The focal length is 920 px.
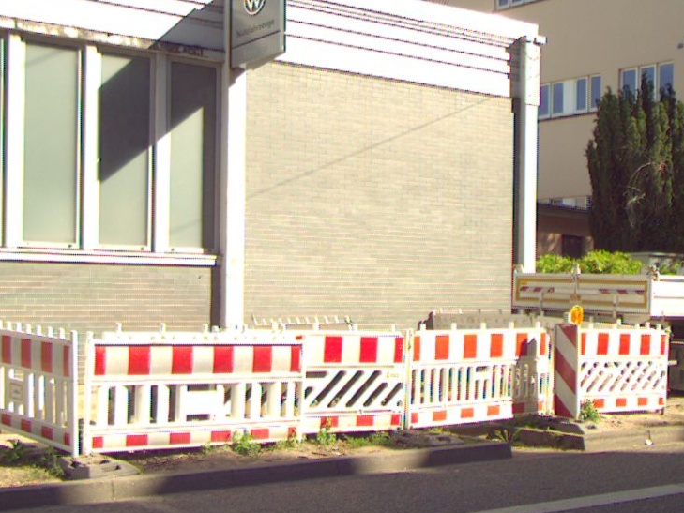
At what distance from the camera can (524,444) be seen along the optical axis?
935cm

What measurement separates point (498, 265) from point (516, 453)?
8.09 meters

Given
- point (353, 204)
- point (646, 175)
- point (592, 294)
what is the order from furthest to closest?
point (646, 175) → point (353, 204) → point (592, 294)

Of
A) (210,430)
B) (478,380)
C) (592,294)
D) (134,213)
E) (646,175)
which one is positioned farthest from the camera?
(646,175)

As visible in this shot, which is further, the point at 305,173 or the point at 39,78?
the point at 305,173

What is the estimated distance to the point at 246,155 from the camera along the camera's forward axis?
44.3 feet

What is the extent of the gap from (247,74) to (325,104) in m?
1.40

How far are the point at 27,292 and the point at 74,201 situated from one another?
1.33 meters

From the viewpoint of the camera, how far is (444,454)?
335 inches

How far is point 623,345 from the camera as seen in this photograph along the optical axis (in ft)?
38.3

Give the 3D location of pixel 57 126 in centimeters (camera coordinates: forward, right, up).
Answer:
(1198, -377, 166)

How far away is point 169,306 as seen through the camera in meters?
12.7

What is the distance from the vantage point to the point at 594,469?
26.0 ft

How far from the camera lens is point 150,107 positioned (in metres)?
12.6

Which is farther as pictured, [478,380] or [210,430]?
[478,380]

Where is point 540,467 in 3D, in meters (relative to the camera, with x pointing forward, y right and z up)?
(7.91, 1.65, -1.71)

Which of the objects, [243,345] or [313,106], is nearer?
[243,345]

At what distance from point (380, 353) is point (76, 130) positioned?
5.40 meters

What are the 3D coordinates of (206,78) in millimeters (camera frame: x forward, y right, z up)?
(13309, -1984, 2473)

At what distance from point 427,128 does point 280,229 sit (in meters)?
3.32

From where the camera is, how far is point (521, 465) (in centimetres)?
796

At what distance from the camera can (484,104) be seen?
16.2 metres

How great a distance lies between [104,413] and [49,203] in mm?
2768
